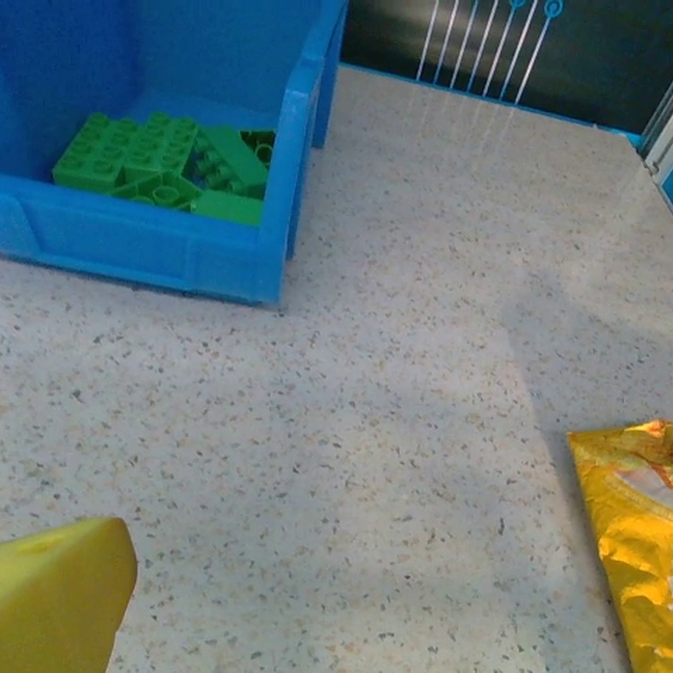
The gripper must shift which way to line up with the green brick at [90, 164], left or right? Left, that's it.
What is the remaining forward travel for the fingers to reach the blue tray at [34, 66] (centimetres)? It's 23.1 centimetres.
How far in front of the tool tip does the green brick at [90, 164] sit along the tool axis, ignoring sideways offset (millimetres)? Around 244 millimetres to go.
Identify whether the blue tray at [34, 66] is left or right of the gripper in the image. left
